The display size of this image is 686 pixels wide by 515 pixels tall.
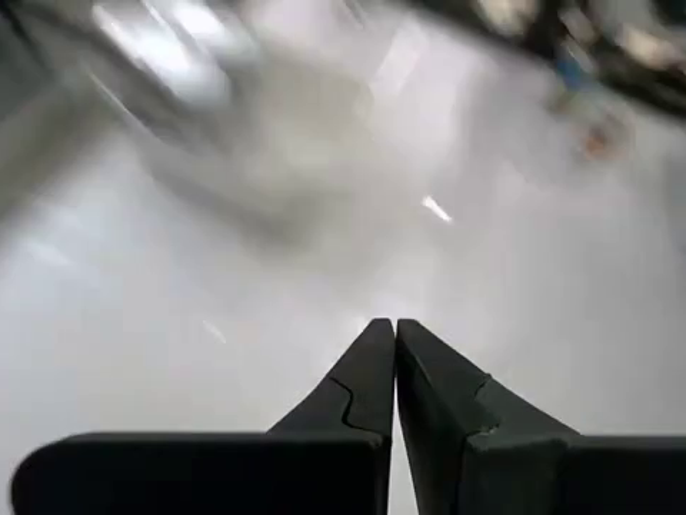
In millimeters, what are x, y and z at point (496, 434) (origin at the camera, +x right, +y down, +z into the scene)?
(19, 22, 56)

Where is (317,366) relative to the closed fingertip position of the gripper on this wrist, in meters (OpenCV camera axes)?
(-0.032, 0.062, 0.238)

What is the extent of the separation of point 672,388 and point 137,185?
492 millimetres

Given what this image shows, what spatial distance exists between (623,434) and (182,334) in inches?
13.85

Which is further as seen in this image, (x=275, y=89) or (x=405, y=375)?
(x=275, y=89)

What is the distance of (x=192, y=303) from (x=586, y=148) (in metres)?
0.452

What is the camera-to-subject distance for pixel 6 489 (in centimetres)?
27.9

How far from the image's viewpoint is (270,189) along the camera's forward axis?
363mm

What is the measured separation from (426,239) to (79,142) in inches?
12.80

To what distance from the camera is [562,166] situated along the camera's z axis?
19.95 inches

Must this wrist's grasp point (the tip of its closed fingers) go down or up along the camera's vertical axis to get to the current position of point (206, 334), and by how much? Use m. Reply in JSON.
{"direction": "down", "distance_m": 0.037}

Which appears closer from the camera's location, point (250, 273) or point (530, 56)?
point (250, 273)

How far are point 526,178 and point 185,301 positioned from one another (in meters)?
0.362

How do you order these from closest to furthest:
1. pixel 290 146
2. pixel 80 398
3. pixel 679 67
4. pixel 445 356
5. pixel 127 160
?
pixel 445 356, pixel 80 398, pixel 127 160, pixel 290 146, pixel 679 67

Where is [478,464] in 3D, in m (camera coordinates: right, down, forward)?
(0.016, 0.025, 0.054)

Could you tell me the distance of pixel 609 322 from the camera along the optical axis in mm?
409

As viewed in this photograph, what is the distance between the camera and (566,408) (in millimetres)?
361

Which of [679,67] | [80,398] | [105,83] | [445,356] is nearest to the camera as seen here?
[445,356]

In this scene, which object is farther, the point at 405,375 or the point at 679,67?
the point at 679,67

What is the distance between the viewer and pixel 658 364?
394 millimetres

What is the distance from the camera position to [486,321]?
1.281 ft

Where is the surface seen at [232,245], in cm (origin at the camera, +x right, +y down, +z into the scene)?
(-9.2, -1.0, 38.9)

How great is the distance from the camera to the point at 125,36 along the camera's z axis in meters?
0.330

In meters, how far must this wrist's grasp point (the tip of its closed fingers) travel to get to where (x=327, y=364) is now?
0.249

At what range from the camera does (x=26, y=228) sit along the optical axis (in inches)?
14.51

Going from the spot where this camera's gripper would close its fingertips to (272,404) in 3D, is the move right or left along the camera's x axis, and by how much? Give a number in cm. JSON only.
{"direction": "left", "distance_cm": 6.3}

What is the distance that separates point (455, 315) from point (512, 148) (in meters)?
0.229
